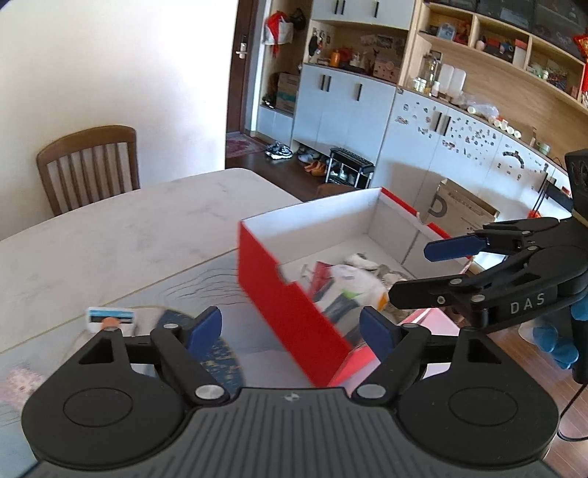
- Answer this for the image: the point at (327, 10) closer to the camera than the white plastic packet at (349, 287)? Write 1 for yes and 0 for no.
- 0
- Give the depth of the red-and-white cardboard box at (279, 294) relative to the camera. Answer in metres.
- It's about 0.304 metres away.
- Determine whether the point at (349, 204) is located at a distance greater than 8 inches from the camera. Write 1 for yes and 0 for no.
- 1
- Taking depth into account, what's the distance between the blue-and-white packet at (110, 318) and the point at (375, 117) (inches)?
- Best guess: 85.0 inches.
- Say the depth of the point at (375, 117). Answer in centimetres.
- The point at (375, 117) sits about 193.2 centimetres away.
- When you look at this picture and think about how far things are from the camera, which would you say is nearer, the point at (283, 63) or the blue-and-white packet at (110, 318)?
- The blue-and-white packet at (110, 318) is nearer.
